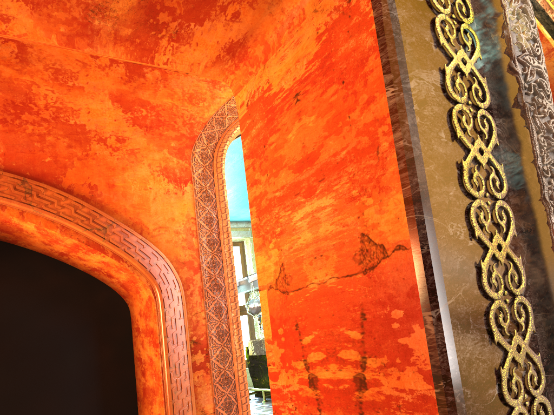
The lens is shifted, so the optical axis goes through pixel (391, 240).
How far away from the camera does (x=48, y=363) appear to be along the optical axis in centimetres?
391

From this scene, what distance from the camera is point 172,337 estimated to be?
380 cm

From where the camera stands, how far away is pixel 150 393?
393 cm

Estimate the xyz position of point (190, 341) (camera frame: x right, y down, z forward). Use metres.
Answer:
(-1.66, 0.86, 3.91)

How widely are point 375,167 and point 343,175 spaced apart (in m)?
0.18

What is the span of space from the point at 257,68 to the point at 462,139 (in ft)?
3.61

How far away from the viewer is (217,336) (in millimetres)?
4041

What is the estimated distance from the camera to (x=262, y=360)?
31.6 ft

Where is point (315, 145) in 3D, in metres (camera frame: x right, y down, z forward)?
(-0.29, -0.37, 1.78)

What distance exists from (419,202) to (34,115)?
3621mm

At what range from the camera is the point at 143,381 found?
13.4ft

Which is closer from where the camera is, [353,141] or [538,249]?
[353,141]

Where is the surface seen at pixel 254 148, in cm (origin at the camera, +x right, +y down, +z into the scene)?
(-64, -44, 218)

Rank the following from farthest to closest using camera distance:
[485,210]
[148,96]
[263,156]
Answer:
[148,96]
[263,156]
[485,210]

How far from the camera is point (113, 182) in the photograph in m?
3.78

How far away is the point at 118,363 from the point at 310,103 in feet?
12.0

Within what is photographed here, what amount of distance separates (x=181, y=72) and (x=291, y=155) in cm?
76

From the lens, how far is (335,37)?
65.5 inches

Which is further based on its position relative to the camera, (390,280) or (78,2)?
(78,2)

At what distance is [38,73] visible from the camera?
359 centimetres

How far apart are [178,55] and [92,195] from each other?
7.23 ft

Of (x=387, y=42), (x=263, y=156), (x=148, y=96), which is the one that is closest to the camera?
(x=387, y=42)
